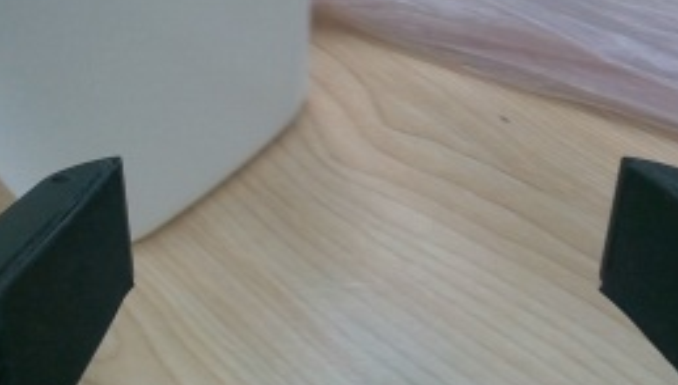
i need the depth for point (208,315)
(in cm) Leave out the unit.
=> 16.9
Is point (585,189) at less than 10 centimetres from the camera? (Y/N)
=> N.
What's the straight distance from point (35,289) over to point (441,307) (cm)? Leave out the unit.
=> 12.6
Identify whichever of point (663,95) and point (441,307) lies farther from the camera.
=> point (663,95)
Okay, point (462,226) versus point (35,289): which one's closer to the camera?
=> point (35,289)
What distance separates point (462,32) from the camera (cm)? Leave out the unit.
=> 22.5
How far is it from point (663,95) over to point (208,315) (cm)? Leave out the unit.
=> 18.6
